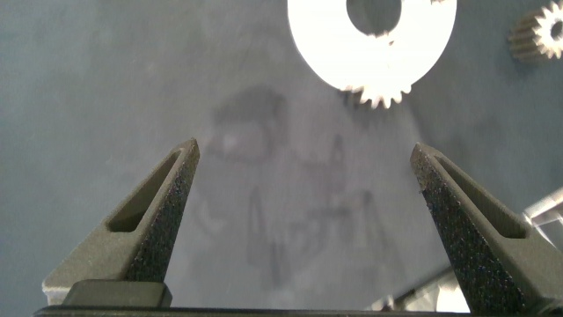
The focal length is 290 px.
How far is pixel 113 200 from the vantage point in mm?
237

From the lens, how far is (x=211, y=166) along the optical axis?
9.57 inches

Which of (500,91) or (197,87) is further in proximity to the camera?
(500,91)

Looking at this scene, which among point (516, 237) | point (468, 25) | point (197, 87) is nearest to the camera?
point (516, 237)

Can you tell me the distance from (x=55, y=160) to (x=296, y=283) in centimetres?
23.4

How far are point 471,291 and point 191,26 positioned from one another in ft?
0.76

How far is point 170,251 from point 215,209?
159mm

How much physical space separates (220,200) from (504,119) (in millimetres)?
280

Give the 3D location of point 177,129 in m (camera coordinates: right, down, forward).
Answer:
(-0.085, -0.023, 0.233)

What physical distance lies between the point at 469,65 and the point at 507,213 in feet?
0.73

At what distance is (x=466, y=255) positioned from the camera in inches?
3.38

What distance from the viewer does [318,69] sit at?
235 millimetres

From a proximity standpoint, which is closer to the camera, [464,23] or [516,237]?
[516,237]

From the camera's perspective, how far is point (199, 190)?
0.806ft

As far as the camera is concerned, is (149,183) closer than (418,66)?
Yes

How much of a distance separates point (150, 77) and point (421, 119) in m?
0.24

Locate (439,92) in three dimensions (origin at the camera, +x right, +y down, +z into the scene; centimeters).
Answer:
(14.4, -5.9, 25.8)

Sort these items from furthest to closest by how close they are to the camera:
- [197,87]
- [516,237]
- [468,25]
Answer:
1. [468,25]
2. [197,87]
3. [516,237]

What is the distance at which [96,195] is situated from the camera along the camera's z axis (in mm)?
234

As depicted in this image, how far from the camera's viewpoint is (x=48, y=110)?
217mm

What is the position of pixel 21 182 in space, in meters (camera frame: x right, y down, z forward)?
(-0.206, 0.019, 0.224)

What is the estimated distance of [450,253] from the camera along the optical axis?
3.75 inches

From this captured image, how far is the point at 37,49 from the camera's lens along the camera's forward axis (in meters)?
0.21
